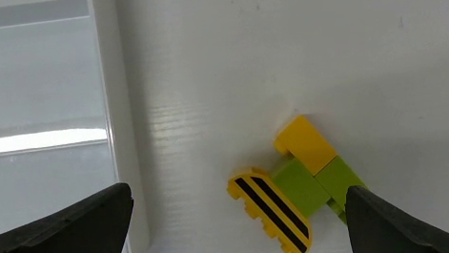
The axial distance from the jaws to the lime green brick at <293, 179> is 4.2 centimeters.
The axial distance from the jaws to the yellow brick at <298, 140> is 5.8 centimeters.
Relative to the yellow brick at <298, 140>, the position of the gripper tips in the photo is lower.
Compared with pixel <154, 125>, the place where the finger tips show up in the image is lower.
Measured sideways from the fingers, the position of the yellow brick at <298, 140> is 3.2 centimeters right.
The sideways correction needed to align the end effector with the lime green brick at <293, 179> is 2.9 centimeters right.
